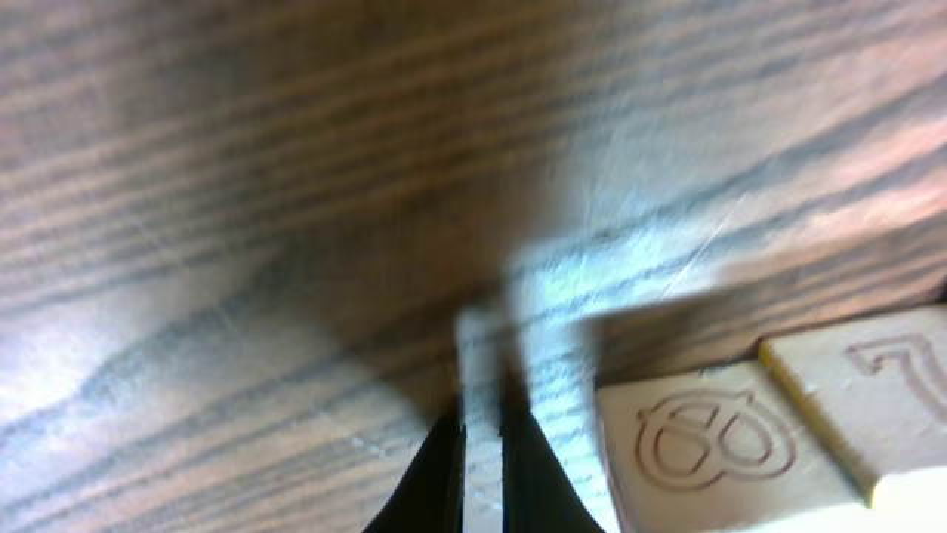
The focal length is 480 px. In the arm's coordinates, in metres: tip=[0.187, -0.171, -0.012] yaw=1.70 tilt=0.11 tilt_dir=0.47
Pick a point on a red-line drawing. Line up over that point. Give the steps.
Red-line drawing: pixel (712, 436)
Spot straight below the gripper: (470, 432)
Gap right in the image ≈ 0.039 m
Gap up in the image ≈ 0.015 m
Image right, in the arm's axes = (cos(yaw), sin(yaw)) = (cos(1.70), sin(1.70)) = (-0.129, 0.992)
Image up, in the arm's axes = (-sin(yaw), cos(yaw)) = (-0.992, -0.129)
Move = gap right × image right + gap up × image up = 0.039 × (-0.129, 0.992) + 0.015 × (-0.992, -0.129) = (-0.020, 0.037) m
Target = tip + move = (0.187, -0.171) + (-0.020, 0.037) = (0.167, -0.134) m
Length of the move = √((-0.020)² + 0.037²) = 0.042 m
Lined up before moving (within 0.02 m)? 0.042 ≥ 0.02, so no
